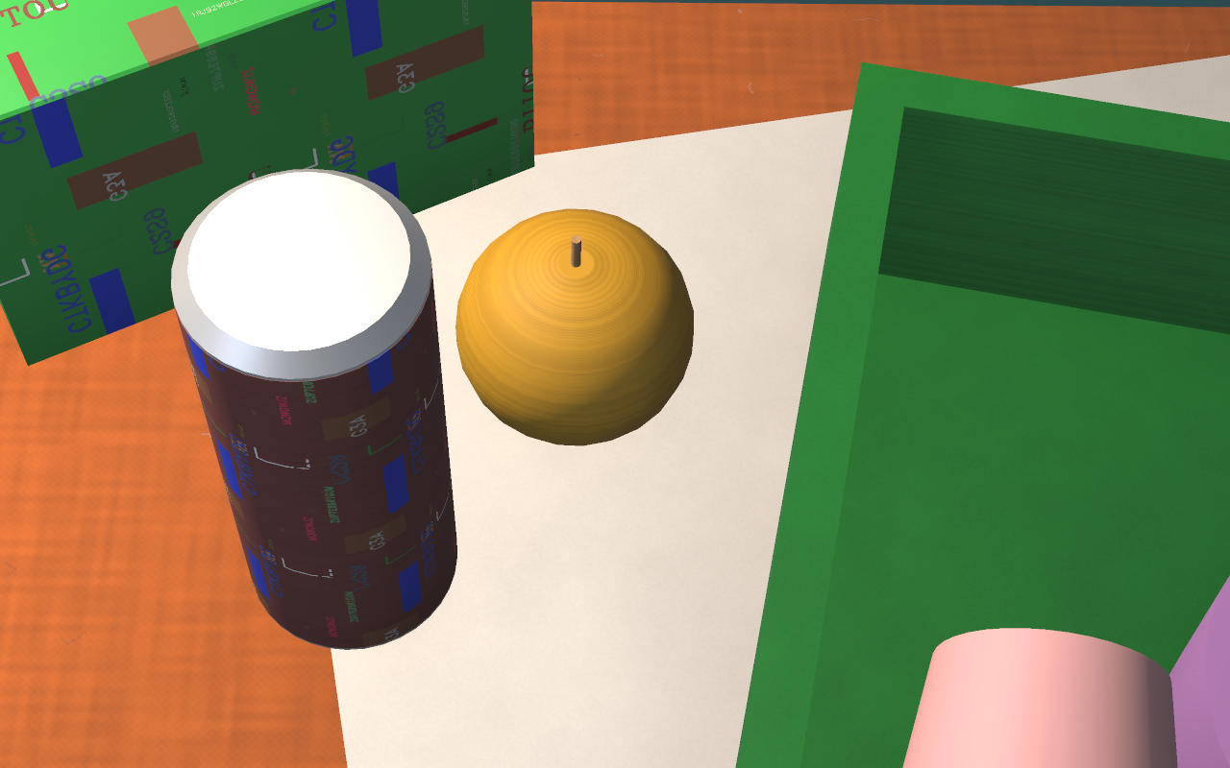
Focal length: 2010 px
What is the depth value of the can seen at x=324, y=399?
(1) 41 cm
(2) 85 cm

1

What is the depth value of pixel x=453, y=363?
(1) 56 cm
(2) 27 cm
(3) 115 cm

1

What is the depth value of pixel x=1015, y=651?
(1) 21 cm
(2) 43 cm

2

